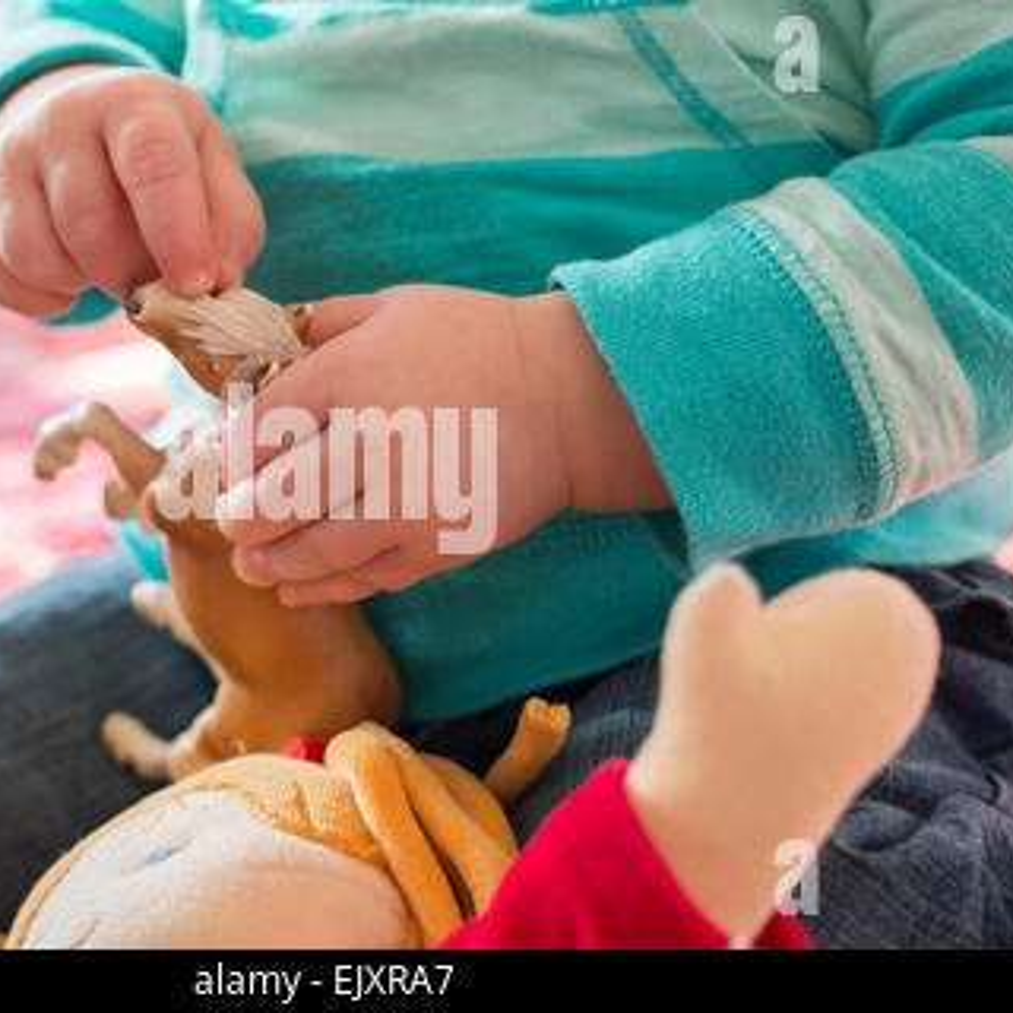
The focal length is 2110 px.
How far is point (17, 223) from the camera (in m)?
0.49
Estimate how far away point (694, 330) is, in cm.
44.2
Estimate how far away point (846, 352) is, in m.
0.43
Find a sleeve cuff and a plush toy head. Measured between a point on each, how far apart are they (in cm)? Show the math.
Sleeve cuff: at (729, 387), depth ≈ 44.0 cm
Plush toy head: at (289, 853), depth ≈ 42.3 cm
Difference across the image ≈ 13.1 cm
Depth difference = 44.0 - 42.3 = 1.7 cm
Total distance = √(difference across the image² + depth difference²) = √(13.1² + 1.7²) = 13.2 cm
